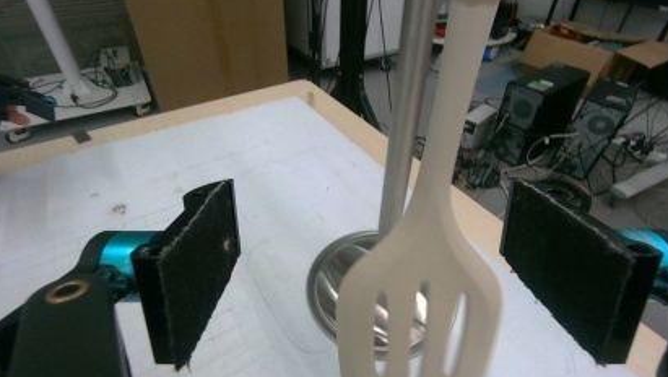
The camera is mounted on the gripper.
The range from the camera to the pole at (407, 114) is 22.3 centimetres.
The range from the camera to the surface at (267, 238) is 40.5 centimetres.
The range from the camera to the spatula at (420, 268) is 15.2 centimetres.
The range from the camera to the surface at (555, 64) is 160.9 centimetres.
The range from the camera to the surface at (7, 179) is 48.6 centimetres.
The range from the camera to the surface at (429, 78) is 239.1 centimetres.
